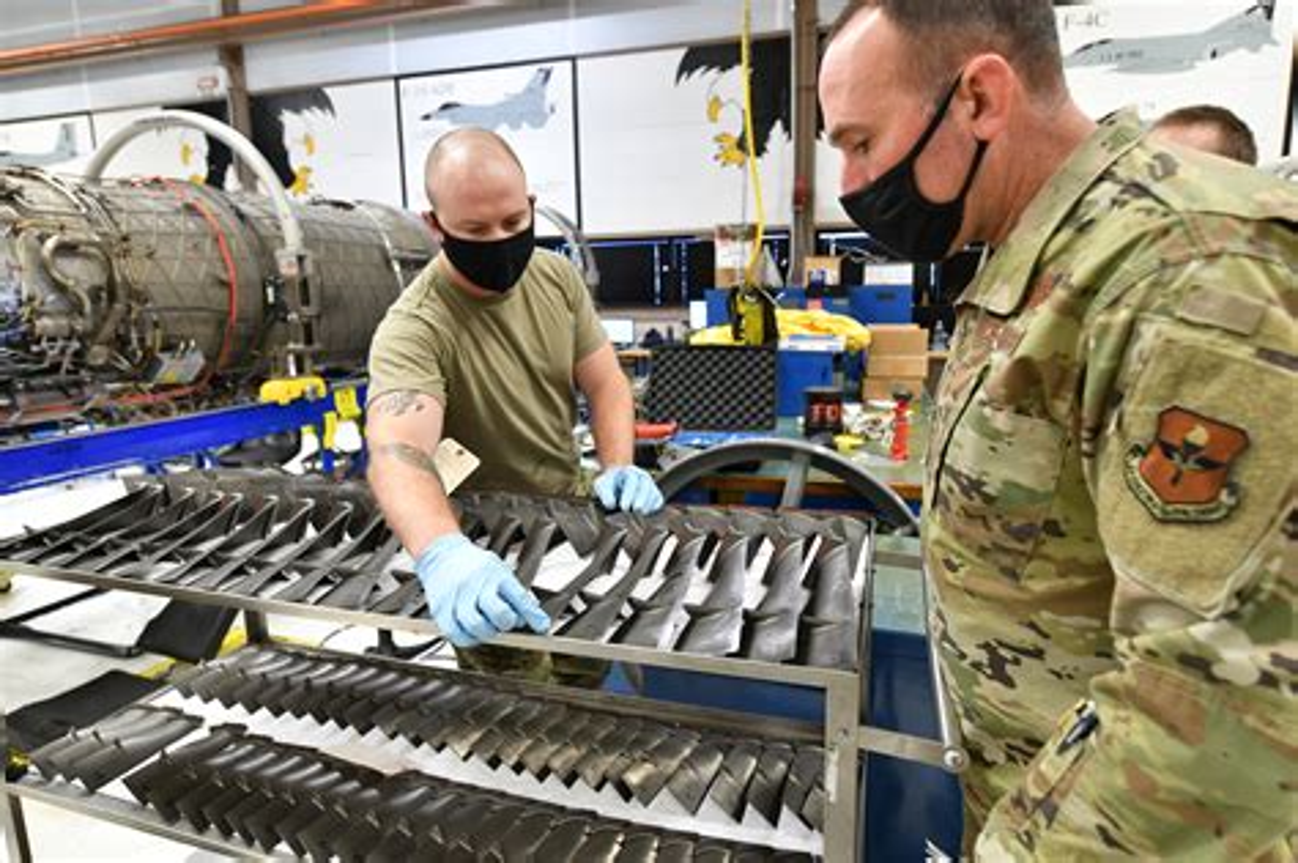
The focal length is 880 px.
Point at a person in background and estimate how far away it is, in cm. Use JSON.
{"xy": [494, 398], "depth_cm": 142.6}
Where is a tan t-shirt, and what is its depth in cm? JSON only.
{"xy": [497, 368], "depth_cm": 142.2}
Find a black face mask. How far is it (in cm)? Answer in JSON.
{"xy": [910, 206], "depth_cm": 80.0}
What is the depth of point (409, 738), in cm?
110.4
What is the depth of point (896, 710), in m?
1.081
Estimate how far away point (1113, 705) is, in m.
0.610
